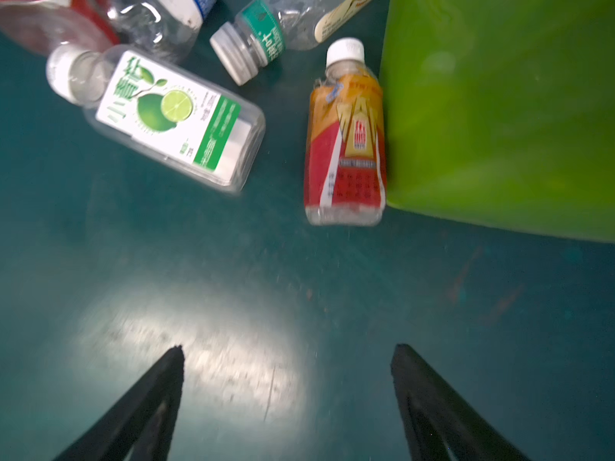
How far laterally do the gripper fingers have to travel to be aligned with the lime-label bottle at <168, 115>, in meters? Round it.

left by 0.08 meters

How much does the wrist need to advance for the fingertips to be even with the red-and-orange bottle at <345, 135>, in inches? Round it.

5 inches

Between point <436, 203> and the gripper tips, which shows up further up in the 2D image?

point <436, 203>

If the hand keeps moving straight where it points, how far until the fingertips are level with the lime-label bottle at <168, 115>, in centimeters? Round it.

14 centimeters

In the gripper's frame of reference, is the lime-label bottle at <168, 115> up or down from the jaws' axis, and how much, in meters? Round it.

up by 0.06 meters

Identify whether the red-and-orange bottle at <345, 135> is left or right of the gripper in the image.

right

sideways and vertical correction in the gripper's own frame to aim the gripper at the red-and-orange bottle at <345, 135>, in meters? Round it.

right by 0.05 meters and up by 0.05 meters

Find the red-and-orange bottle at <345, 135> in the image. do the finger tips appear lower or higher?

lower

